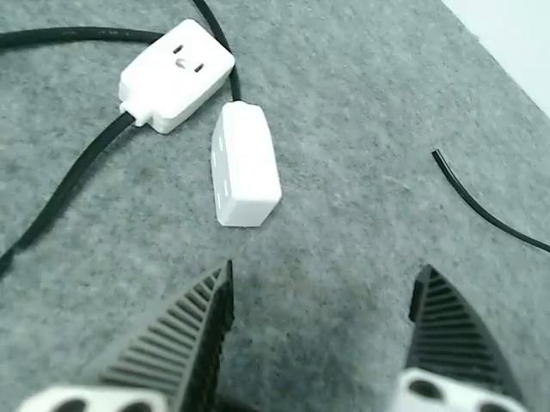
Sanity check: how long is the spare outlet block really? [cm]
=> 5.6 cm
Looking at this photo, what's the depth of the table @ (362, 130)? [cm]
=> 24.5 cm
Estimate the camera's range to the spare outlet block. [cm]
=> 15.6 cm
I want to know how far the spare outlet block @ (246, 167) is from the table. [cm]
=> 11.6 cm
